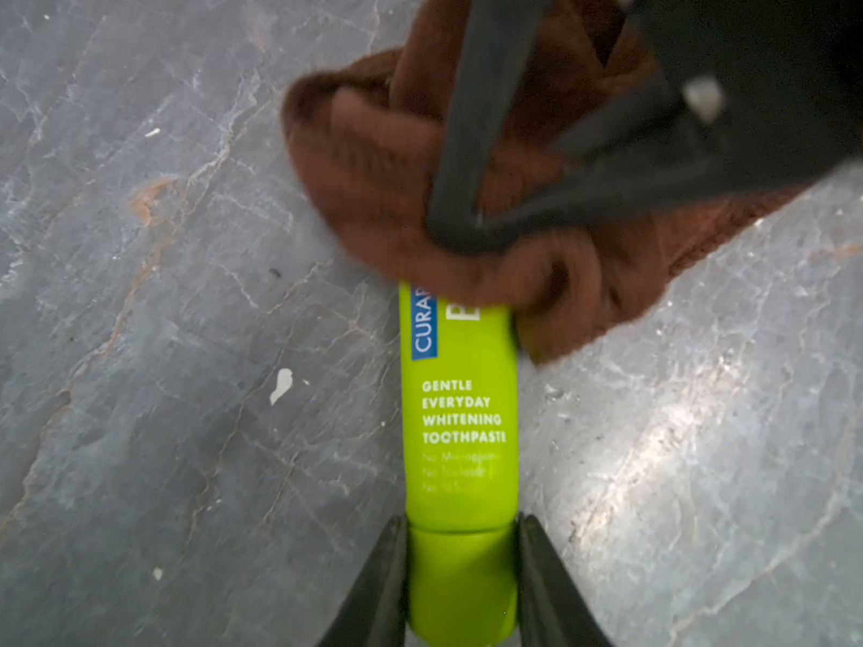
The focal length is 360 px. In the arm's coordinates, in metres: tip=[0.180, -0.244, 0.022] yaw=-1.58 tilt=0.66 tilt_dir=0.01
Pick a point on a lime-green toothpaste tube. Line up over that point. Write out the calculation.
Lime-green toothpaste tube: pixel (459, 425)
Spot straight below the gripper: (461, 531)
Error right in the image ≈ 0.000 m
Error up in the image ≈ 0.026 m
Image right, in the arm's axes = (cos(yaw), sin(yaw)) = (cos(-1.58), sin(-1.58)) = (-0.009, -1.000)
Image up, in the arm's axes = (-sin(yaw), cos(yaw)) = (1.000, -0.009)
Move = error right × image right + error up × image up = 0.000 × (-0.009, -1.000) + 0.026 × (1.000, -0.009) = (0.026, 0.000) m
Goal = tip + move = (0.180, -0.244) + (0.026, 0.000) = (0.206, -0.244) m
Length of the move = √(0.026² + 0.000²) = 0.026 m
Already lined up (within 0.02 m)? 0.026 ≥ 0.02, so no
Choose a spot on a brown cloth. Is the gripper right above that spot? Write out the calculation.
Brown cloth: pixel (373, 169)
Spot straight below the gripper: (461, 531)
Error right in the image ≈ -0.021 m
Error up in the image ≈ 0.086 m
Image right, in the arm's axes = (cos(yaw), sin(yaw)) = (cos(-1.58), sin(-1.58)) = (-0.009, -1.000)
Image up, in the arm's axes = (-sin(yaw), cos(yaw)) = (1.000, -0.009)
Move = error right × image right + error up × image up = -0.021 × (-0.009, -1.000) + 0.086 × (1.000, -0.009) = (0.086, 0.020) m
Goal = tip + move = (0.180, -0.244) + (0.086, 0.020) = (0.266, -0.224) m
Length of the move = √(0.086² + 0.020²) = 0.088 m
Lined up (within 0.02 m)? 0.088 ≥ 0.02, so no
